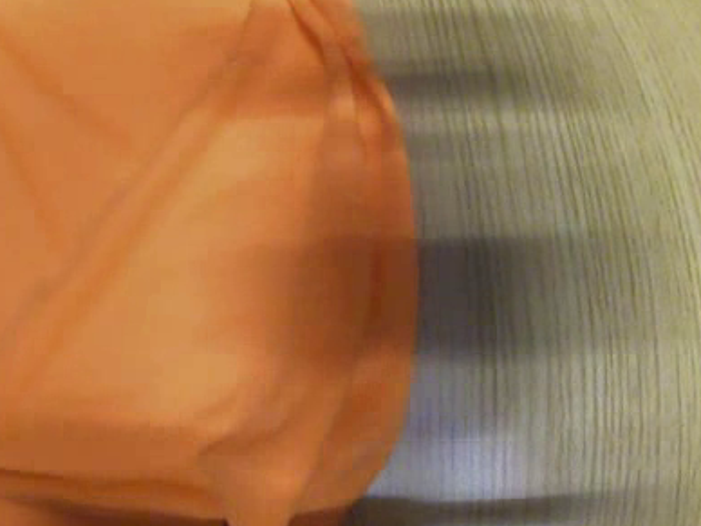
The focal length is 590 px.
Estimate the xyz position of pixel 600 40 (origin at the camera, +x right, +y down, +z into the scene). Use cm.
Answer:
(10.2, -9.8, 19.9)

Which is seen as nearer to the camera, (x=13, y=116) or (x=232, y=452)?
(x=232, y=452)

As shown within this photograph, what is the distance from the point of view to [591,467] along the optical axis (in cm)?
15.1

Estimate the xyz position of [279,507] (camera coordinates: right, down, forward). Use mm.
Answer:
(-17, 75, 145)

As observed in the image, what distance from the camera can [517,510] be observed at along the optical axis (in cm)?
14.8

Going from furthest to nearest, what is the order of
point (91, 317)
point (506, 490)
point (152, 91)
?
point (152, 91)
point (91, 317)
point (506, 490)

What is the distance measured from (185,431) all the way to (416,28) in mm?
181

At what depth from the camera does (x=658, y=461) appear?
0.489ft

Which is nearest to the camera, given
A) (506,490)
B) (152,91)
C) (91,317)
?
(506,490)

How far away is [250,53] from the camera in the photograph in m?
0.20

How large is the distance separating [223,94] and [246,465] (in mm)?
142

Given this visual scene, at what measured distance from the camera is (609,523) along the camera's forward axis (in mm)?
145

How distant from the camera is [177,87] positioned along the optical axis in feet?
0.65

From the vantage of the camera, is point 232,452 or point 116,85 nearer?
point 232,452

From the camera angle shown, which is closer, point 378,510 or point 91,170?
point 378,510

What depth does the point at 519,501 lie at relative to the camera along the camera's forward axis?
149 mm

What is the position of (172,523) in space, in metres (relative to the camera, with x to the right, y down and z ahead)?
(-0.050, 0.088, 0.151)

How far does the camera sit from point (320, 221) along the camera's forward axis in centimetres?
17.7

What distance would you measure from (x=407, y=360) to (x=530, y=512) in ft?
0.21

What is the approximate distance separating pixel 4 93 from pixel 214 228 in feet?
0.42

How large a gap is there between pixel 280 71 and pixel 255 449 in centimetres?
14.5

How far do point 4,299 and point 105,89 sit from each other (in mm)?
99

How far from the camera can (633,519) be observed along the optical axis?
0.14 m
